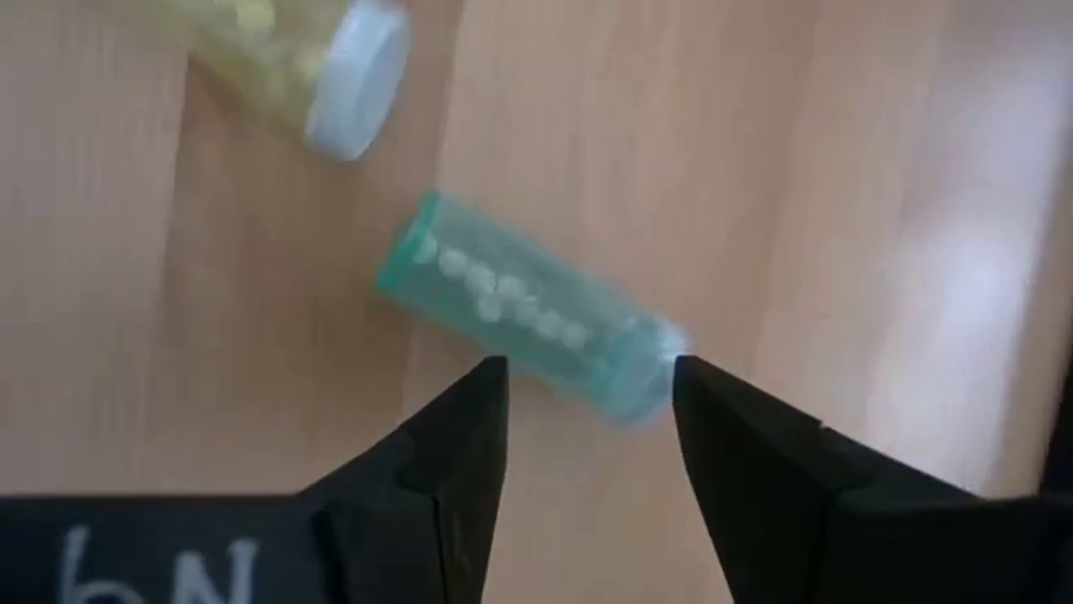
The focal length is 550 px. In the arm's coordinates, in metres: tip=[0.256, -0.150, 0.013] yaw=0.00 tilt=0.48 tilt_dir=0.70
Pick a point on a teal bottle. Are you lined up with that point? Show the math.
Teal bottle: pixel (528, 324)
Where the gripper would land: (571, 388)
Offset right in the picture ≈ -0.010 m
Offset up in the picture ≈ 0.014 m
Picture right, in the arm's axes = (cos(yaw), sin(yaw)) = (cos(0.00), sin(0.00)) = (1.000, 0.000)
Picture up, in the arm's axes = (-sin(yaw), cos(yaw)) = (0.000, 1.000)
Move = offset right · picture right + offset up · picture up = -0.010 · (1.000, 0.000) + 0.014 · (0.000, 1.000) = (-0.010, 0.014) m
New position = tip + move = (0.256, -0.150) + (-0.010, 0.014) = (0.246, -0.136) m
Length of the move = √((-0.010)² + 0.014²) = 0.017 m
Lined up (within 0.02 m)? 0.017 < 0.02, so yes
